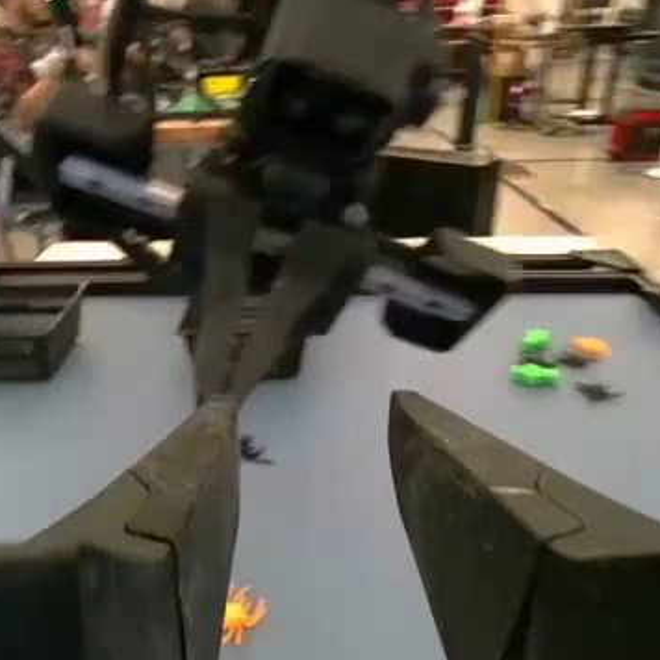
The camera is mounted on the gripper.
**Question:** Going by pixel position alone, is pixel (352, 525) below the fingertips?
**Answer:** Yes.

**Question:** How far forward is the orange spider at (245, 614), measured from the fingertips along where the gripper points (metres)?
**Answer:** 0.137 m.

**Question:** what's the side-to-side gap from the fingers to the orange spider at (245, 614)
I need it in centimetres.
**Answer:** Left 1.5 cm.

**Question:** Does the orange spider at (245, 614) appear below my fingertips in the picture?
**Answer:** Yes.

